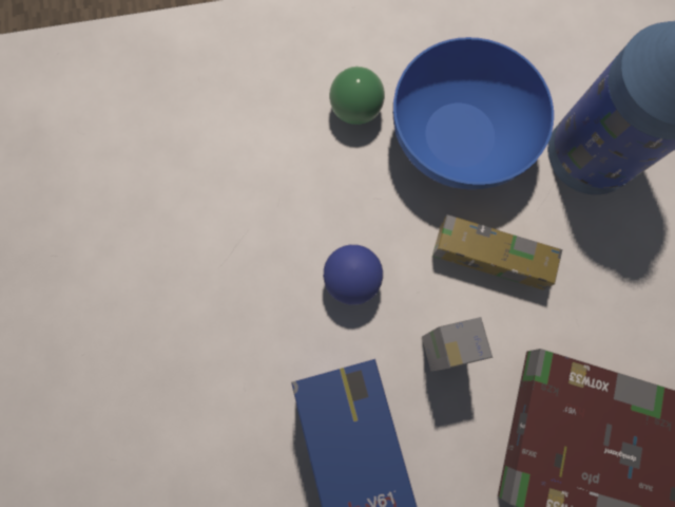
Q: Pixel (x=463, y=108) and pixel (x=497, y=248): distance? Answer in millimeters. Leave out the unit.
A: 123
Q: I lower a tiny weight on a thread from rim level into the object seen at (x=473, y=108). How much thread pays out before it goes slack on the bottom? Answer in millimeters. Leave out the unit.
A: 43
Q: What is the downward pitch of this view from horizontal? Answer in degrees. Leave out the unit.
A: 76
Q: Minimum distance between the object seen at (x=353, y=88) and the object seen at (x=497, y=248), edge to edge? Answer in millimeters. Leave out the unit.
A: 94
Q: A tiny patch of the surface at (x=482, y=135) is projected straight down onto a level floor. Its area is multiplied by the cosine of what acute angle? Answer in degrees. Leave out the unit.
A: 0
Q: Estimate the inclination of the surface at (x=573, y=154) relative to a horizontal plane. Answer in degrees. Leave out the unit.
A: 90
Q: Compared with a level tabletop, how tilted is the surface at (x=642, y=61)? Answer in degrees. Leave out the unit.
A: 57
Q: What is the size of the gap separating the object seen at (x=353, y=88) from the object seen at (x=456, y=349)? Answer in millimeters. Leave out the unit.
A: 165
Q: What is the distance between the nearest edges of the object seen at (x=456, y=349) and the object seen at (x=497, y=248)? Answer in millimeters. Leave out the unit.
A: 46
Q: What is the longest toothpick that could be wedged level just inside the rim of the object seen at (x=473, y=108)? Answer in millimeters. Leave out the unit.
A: 112
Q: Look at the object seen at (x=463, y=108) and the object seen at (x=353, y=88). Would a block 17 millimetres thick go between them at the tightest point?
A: no
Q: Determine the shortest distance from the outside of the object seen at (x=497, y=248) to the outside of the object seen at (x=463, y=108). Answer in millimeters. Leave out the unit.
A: 20
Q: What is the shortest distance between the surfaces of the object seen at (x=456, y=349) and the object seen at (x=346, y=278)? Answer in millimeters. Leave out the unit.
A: 44
